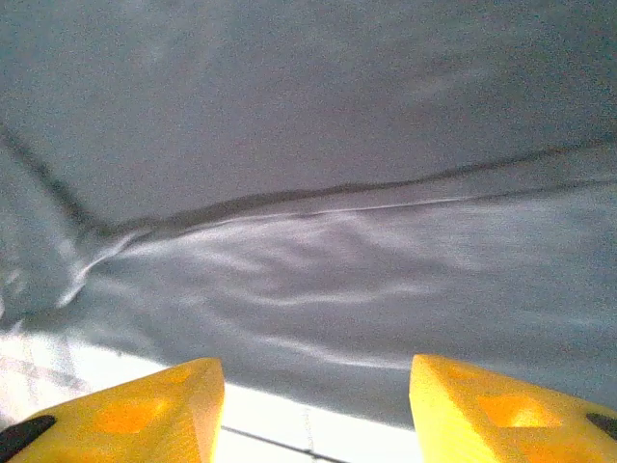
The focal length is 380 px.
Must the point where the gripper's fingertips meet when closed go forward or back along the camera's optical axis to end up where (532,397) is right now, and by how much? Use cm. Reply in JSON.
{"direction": "back", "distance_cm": 2.5}

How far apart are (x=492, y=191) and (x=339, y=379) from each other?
12.5 centimetres

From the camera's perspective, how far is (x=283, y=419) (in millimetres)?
238

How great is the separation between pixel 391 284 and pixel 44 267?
357mm

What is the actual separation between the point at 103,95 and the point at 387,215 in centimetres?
22.2

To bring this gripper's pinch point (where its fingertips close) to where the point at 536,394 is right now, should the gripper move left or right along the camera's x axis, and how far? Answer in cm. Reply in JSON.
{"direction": "right", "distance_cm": 3.9}

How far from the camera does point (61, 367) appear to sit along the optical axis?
404mm

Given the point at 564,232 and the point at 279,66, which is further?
the point at 279,66

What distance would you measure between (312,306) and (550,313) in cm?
11.0

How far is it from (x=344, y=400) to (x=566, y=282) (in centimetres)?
12.5

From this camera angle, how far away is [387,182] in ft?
0.559

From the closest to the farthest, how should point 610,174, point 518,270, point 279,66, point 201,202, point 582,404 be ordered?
1. point 582,404
2. point 610,174
3. point 518,270
4. point 279,66
5. point 201,202

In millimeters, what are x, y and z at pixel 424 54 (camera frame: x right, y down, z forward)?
(47, -72, 151)

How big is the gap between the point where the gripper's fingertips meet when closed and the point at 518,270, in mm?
101

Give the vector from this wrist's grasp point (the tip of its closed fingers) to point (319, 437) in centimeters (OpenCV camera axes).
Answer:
(0.5, 8.5, 13.1)

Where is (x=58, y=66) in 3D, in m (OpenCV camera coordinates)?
(-0.192, -0.130, 0.290)

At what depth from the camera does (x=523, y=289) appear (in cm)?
15.0

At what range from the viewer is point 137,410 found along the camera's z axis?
71mm

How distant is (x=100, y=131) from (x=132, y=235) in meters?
0.080

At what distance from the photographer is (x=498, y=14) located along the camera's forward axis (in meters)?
0.136

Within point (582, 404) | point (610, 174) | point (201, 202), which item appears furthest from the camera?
point (201, 202)

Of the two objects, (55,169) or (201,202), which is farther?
(55,169)

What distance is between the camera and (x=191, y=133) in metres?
0.228

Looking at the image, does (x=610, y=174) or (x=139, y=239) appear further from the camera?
(x=139, y=239)

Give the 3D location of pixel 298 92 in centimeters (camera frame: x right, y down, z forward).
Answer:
(-0.5, -7.0, 18.4)

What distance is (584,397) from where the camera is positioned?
0.478 ft

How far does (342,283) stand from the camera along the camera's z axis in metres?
0.194
